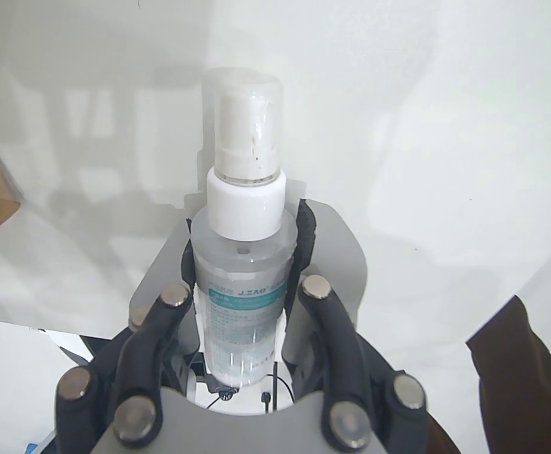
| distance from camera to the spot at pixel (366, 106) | 0.10 m |
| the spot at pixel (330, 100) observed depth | 0.10 m |
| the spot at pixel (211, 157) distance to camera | 0.11 m |
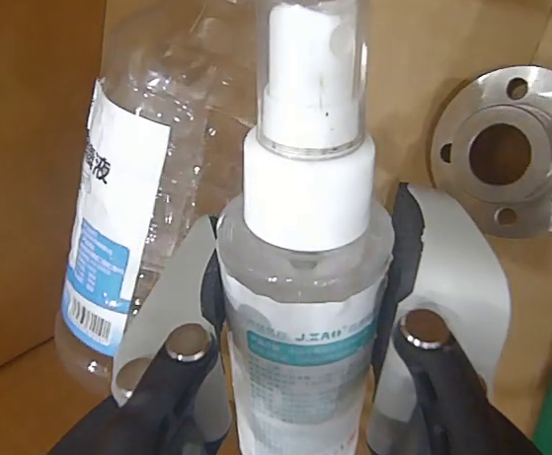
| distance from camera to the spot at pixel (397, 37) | 0.17 m |
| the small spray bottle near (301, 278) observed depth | 0.09 m |
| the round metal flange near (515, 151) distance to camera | 0.16 m |
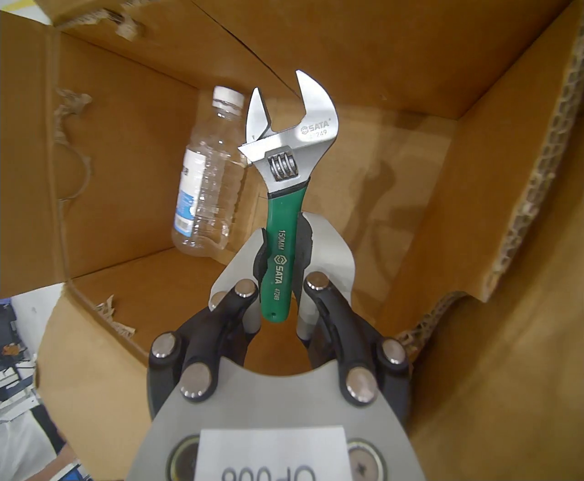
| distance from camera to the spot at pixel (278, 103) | 0.23 m |
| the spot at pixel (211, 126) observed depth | 0.22 m |
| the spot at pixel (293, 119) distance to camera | 0.23 m |
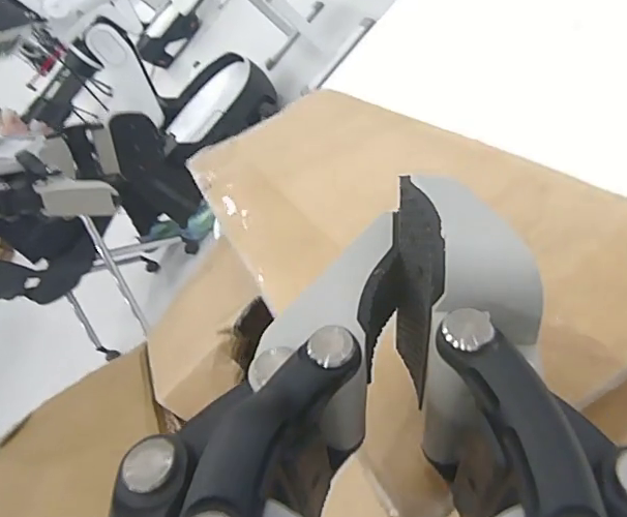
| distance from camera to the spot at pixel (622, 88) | 0.35 m |
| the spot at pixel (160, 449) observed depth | 0.08 m |
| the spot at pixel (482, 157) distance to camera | 0.20 m |
